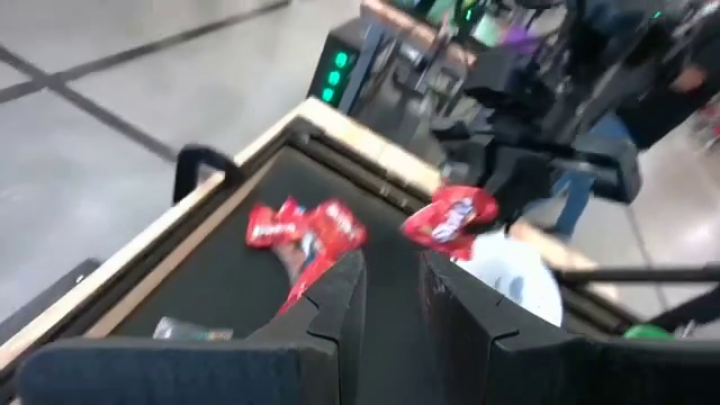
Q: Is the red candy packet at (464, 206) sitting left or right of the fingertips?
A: Right
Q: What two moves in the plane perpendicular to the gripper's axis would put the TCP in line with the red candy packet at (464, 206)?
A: Right by 6.8 cm; down by 4.1 cm
